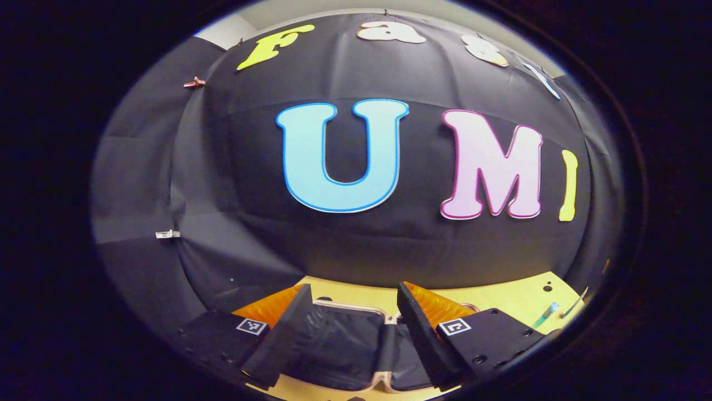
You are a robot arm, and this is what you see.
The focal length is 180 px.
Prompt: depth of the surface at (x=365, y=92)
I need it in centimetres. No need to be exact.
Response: 37 cm

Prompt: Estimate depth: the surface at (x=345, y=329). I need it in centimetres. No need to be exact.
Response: 31 cm

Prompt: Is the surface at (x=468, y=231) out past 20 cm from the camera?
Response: yep

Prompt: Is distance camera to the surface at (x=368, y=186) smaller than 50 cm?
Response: yep

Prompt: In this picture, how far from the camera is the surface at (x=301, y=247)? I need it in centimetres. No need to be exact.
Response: 54 cm

